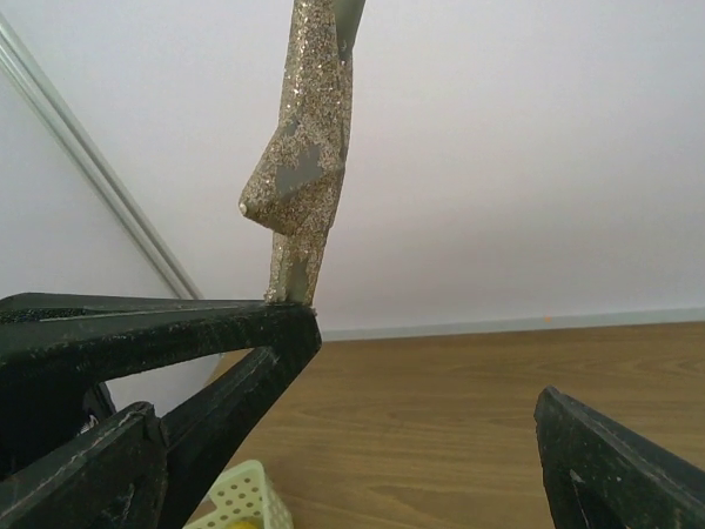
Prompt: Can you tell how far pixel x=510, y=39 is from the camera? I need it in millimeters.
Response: About 403 mm

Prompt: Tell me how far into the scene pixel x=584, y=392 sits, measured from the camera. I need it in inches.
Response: About 18.3 in

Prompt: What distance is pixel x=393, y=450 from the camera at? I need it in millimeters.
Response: About 496 mm

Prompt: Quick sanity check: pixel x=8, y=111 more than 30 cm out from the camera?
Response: Yes

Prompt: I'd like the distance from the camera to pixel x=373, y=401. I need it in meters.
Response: About 0.565 m

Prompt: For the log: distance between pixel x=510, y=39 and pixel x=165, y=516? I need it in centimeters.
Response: About 43.3 cm

